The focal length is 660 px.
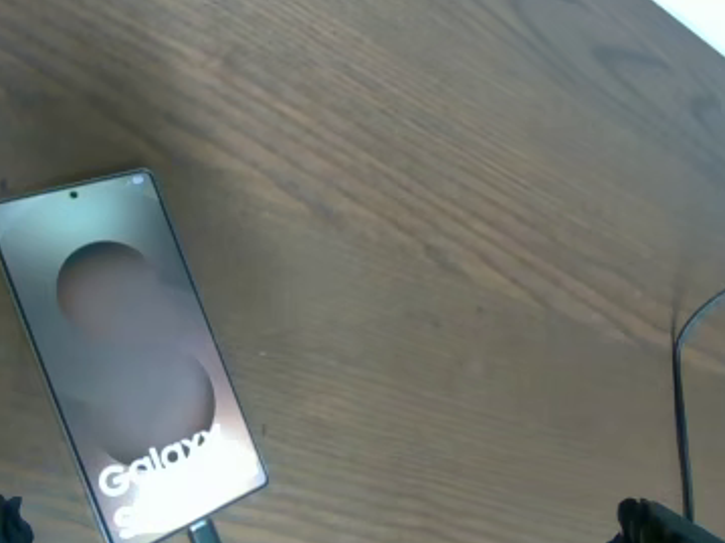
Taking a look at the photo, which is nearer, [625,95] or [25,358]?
[25,358]

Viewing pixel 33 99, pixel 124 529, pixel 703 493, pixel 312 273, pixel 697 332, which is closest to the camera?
pixel 124 529

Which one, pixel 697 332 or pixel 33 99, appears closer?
pixel 33 99

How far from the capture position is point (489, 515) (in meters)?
0.386

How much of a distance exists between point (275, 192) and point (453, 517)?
0.686 ft

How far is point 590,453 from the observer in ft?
1.464

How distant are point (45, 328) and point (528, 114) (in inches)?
14.56

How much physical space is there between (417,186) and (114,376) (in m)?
0.219

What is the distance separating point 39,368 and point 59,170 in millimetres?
91

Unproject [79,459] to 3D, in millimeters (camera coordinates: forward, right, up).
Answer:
(269, -120, -79)

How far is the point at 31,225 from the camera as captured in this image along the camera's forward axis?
276 mm

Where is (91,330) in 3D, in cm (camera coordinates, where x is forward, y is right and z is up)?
(28.3, -11.9, -2.6)

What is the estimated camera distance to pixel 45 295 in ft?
0.895

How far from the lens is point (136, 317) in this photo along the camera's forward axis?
29.3cm

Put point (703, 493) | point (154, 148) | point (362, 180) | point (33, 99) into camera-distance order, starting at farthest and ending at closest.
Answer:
point (703, 493) → point (362, 180) → point (154, 148) → point (33, 99)

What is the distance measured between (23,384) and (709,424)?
50.5 cm

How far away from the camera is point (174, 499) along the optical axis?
28.2 cm

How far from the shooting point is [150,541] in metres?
0.273

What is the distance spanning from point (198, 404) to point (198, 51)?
18.8cm

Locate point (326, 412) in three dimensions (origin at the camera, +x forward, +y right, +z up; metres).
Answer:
(0.342, -0.020, -0.075)

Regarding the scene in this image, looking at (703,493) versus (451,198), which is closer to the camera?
(451,198)

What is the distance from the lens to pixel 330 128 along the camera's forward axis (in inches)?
15.38

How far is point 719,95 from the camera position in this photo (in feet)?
2.225
